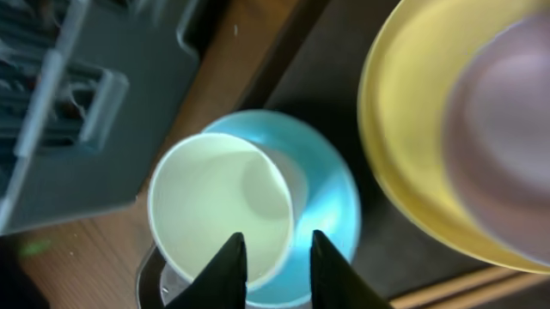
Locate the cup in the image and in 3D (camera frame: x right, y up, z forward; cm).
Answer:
(215, 202), at (-3.5, -3.0, 17.1)

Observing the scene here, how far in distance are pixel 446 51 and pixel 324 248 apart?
0.16 metres

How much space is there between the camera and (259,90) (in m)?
0.21

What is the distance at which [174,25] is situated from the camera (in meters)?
0.19

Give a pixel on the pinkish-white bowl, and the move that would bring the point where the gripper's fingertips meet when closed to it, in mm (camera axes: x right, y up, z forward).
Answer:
(507,129), offset (144, 50, 74)

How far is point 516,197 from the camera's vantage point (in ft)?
0.55

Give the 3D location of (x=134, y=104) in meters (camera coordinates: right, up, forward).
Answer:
(-0.098, 0.035, 0.197)

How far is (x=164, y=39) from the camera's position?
0.19 metres

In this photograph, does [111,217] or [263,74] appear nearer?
[263,74]

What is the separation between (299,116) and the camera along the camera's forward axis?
0.21 meters

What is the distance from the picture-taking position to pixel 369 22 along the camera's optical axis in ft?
0.62

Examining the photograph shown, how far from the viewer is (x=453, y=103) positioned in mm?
176

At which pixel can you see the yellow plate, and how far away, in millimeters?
[400,147], 184 millimeters

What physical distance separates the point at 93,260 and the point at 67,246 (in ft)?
0.12

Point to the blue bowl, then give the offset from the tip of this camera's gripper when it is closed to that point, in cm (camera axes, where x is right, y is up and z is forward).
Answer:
[331, 185], offset (3.4, 1.6, 6.5)

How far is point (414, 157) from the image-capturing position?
18.2 centimetres

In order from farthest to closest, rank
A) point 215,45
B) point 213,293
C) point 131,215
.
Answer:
point 131,215
point 215,45
point 213,293

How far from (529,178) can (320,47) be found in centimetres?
15.4

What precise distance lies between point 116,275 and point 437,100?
314mm

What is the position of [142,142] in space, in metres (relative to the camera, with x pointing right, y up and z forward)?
(-0.105, 0.008, 0.225)

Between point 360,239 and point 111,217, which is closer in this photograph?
point 360,239
